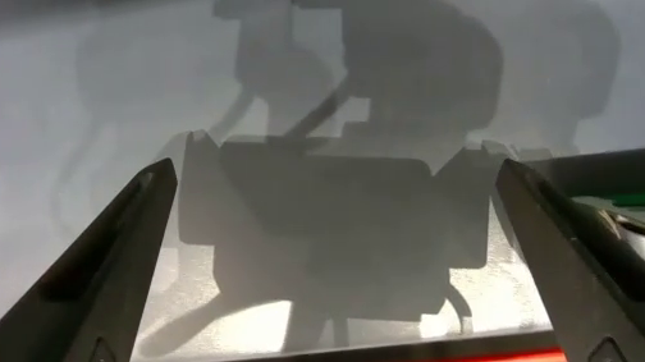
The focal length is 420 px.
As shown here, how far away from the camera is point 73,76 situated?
15.3cm

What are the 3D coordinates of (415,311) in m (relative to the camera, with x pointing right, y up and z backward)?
(0.033, -0.047, -0.150)

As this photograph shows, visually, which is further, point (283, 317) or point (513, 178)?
point (283, 317)

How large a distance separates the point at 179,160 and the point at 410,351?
0.358 ft

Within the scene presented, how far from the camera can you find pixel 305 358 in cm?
15.3

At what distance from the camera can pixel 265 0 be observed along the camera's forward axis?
0.15m

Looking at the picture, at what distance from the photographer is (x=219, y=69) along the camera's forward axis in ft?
0.49

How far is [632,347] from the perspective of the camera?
74mm

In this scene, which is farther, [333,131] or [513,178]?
[333,131]

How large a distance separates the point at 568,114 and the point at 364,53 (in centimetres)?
7.3

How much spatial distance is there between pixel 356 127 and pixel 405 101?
0.063 ft

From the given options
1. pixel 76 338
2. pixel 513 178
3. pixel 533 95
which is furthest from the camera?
pixel 533 95

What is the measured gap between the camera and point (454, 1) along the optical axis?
14.7 centimetres

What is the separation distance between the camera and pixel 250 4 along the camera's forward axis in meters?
0.15

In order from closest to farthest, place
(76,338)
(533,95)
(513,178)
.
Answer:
(76,338) → (513,178) → (533,95)

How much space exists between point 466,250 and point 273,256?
0.226 feet

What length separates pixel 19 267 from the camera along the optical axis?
155 mm

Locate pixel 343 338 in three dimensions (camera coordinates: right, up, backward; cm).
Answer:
(0.8, -5.7, -15.0)

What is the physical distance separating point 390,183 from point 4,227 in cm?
14.8

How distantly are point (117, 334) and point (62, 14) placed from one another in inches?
4.99

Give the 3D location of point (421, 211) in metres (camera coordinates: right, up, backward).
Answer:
(0.035, -0.011, -0.150)

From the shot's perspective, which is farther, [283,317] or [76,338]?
[283,317]

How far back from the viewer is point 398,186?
0.15 metres
